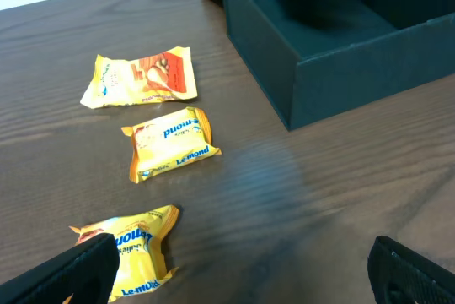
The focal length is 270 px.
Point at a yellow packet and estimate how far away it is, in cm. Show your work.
Position in the image: (152, 79)
Opposite edges: (90, 82), (193, 72)
Size in pixels = √((193 - 90)² + (82 - 72)²) = 103 px
Physical size ≈ 11.3 cm
Depth = focal length × physical size / size in pixels = 270 × 11.3 / 103 = 29.6 cm
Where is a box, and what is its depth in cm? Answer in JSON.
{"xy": [335, 53], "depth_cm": 20.3}
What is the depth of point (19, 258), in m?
0.209
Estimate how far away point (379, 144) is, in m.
0.245
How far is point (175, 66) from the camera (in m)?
0.282
